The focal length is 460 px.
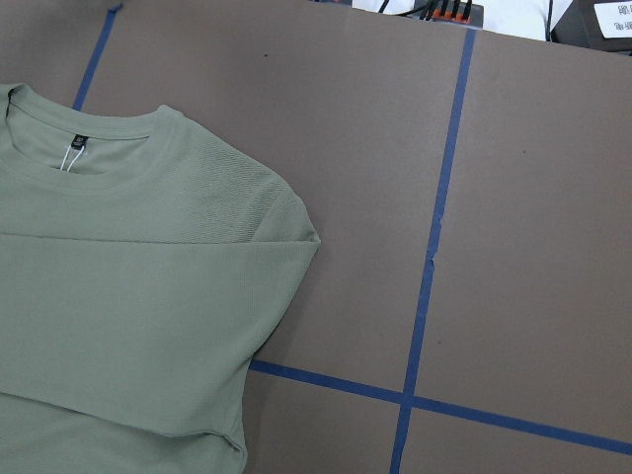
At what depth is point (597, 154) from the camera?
0.470 metres

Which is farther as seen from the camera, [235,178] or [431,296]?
[235,178]

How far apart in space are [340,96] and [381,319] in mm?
240

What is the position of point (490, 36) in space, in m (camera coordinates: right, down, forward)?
(0.192, -0.221, 0.506)

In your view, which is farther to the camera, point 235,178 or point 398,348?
point 235,178

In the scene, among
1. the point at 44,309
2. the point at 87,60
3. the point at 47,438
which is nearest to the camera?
the point at 47,438

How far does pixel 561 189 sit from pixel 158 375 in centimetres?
43.4

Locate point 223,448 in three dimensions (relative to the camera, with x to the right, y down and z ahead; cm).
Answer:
(-8.3, 19.0, 40.6)

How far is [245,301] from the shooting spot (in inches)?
17.27

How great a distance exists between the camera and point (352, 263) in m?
0.448

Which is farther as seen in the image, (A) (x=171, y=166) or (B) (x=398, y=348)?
(A) (x=171, y=166)

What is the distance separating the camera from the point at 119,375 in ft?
1.373

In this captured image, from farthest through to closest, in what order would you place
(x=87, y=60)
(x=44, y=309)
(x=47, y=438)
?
(x=87, y=60)
(x=44, y=309)
(x=47, y=438)

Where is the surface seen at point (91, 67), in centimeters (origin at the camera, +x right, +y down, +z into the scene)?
(-25.0, -18.6, 50.5)

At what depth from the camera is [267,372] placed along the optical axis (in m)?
0.425

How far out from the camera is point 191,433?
39.5cm

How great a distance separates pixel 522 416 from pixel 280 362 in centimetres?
22.4

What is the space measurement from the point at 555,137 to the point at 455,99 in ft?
0.361

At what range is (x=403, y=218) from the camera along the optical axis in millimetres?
458

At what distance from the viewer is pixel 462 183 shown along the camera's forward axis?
18.33 inches

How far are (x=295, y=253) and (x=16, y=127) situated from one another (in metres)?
0.331

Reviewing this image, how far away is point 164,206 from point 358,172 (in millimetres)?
202

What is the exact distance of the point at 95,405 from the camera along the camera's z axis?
1.343 ft
